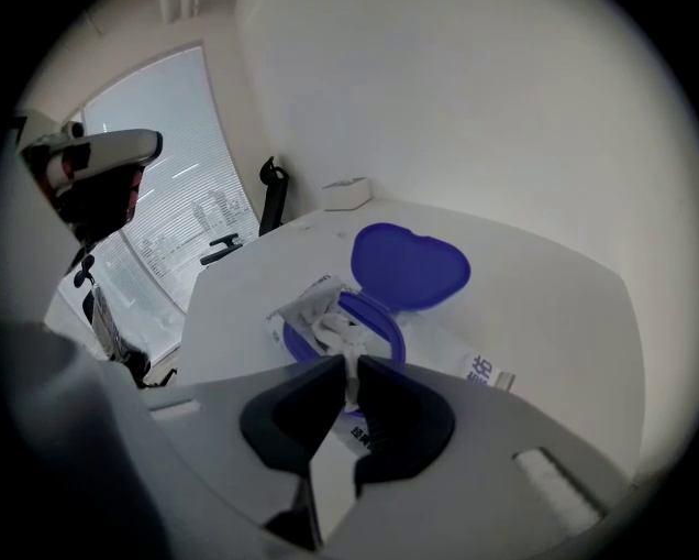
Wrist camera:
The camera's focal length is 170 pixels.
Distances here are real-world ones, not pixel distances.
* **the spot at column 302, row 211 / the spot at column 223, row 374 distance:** 108.6 centimeters
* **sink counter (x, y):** Not in the image
